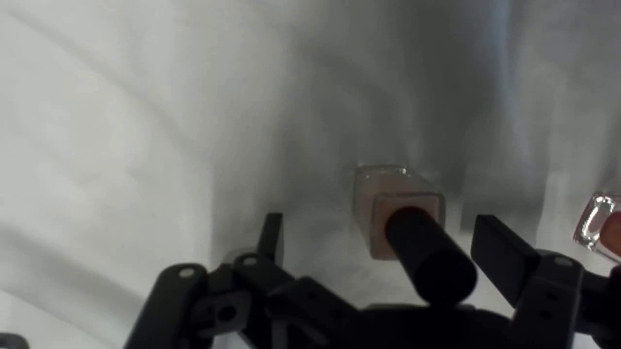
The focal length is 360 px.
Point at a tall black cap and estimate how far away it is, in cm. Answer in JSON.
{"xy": [432, 257], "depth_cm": 9.3}
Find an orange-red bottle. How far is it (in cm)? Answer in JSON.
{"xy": [596, 223], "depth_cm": 16.9}
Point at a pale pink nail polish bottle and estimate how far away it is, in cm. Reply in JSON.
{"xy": [383, 209], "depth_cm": 12.5}
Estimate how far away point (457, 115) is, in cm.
15.9
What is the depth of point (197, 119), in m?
0.16
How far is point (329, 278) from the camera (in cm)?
17.9
